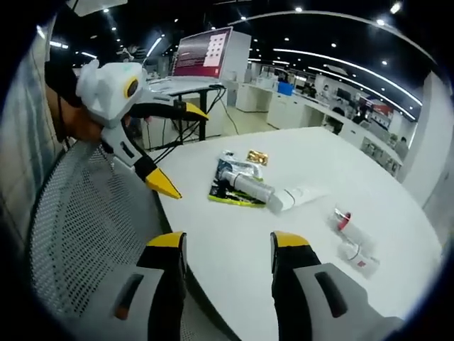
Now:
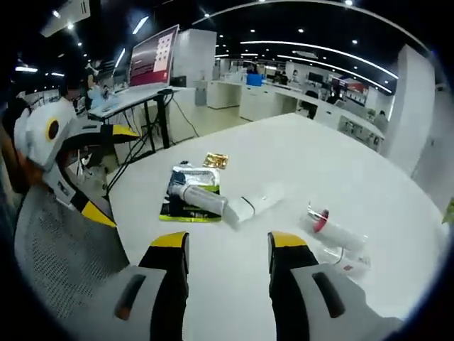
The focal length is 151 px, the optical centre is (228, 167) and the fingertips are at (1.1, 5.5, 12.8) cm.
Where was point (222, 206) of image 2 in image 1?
[268, 195]
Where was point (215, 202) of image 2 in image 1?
[262, 190]
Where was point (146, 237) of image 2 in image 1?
[194, 213]
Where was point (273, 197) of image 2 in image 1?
[308, 195]
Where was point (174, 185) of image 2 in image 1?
[224, 171]
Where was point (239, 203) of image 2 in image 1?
[282, 194]
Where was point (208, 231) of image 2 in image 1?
[253, 215]
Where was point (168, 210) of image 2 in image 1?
[216, 192]
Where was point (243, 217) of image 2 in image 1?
[285, 207]
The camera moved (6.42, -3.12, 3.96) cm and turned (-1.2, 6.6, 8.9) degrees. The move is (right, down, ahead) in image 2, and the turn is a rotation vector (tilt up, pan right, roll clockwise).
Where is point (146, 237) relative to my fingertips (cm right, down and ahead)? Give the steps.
In image 1: (194, 213)
Lens distortion: too large to triangulate
Estimated depth ≈ 21.3 cm
Right of the camera ≈ -14.2 cm
Down from the camera ≈ 12.1 cm
Offset = (right, down, depth) - fingertips = (-14.2, 12.1, 21.3) - (1.1, 5.5, 12.8) = (-15.3, 6.6, 8.5) cm
Between the fingers? no
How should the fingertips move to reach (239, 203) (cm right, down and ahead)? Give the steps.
In image 1: (282, 194)
Lens distortion: too large to triangulate
Estimated depth ≈ 26.2 cm
Right of the camera = (x - centre x) · depth / focal length = (239 - 228) · 26.2 / 151 = 1.9 cm
Down from the camera = (y - centre y) · depth / focal length = (203 - 167) · 26.2 / 151 = 6.2 cm
Offset = (right, down, depth) - fingertips = (1.9, 6.2, 26.2) - (1.1, 5.5, 12.8) = (0.8, 0.7, 13.4) cm
Between the fingers? no
